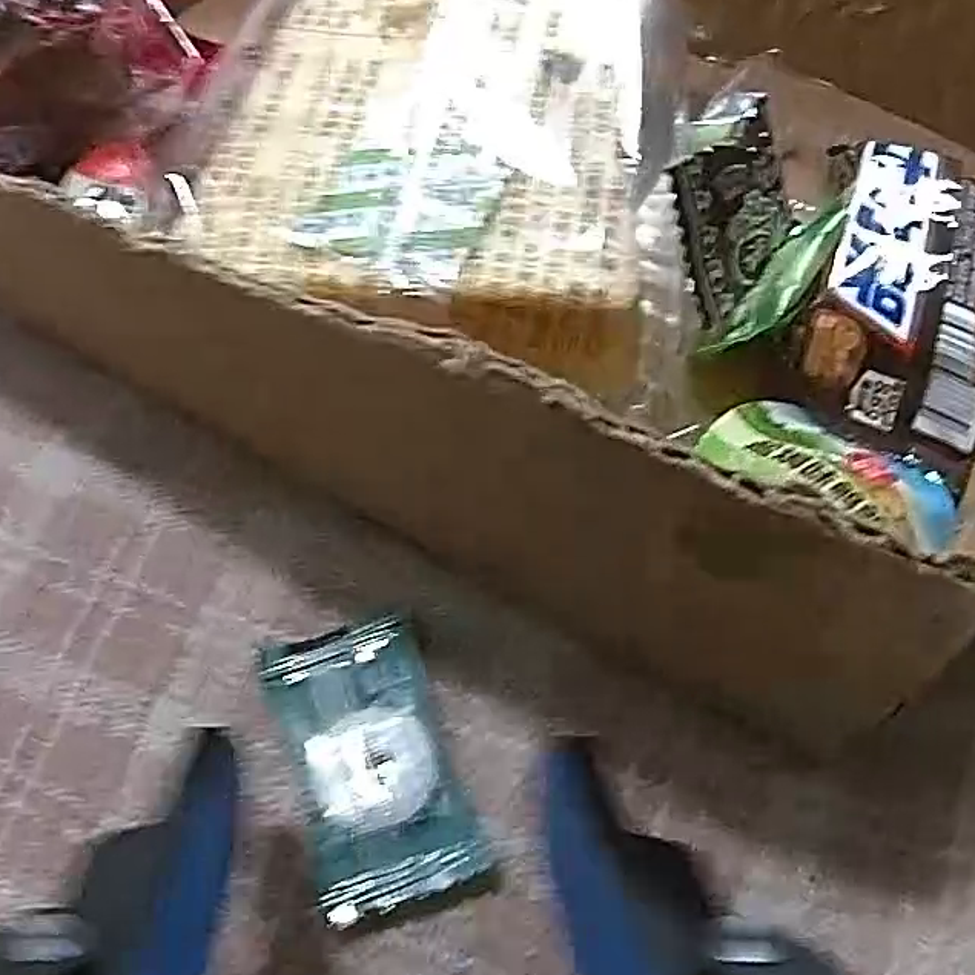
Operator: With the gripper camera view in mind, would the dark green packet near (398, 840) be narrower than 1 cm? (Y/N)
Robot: N
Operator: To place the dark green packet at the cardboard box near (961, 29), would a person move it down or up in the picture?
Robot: up
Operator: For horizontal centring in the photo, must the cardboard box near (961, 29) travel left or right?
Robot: left
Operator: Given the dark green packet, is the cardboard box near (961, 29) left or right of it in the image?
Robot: right
